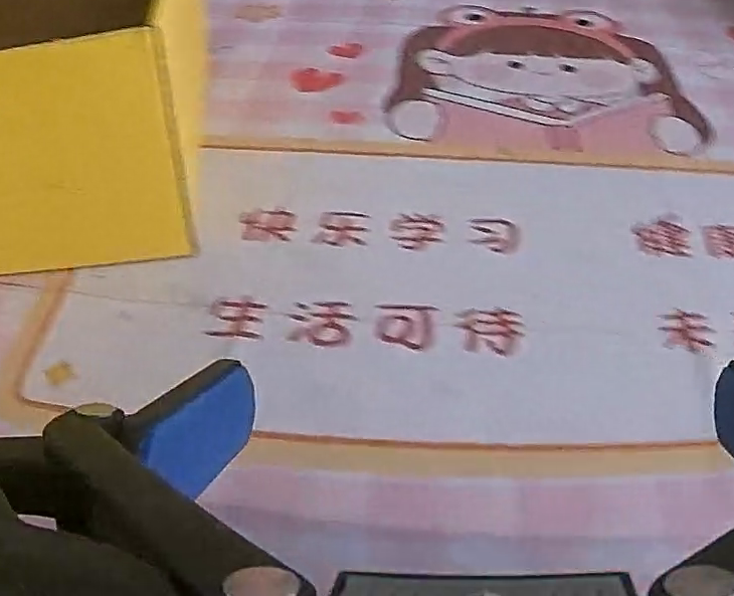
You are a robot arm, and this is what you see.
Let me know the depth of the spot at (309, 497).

271 millimeters

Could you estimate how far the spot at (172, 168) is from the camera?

326 millimeters

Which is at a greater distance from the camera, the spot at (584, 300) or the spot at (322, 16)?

the spot at (322, 16)

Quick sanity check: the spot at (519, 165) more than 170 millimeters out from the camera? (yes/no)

yes

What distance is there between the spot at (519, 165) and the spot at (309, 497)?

234 millimeters

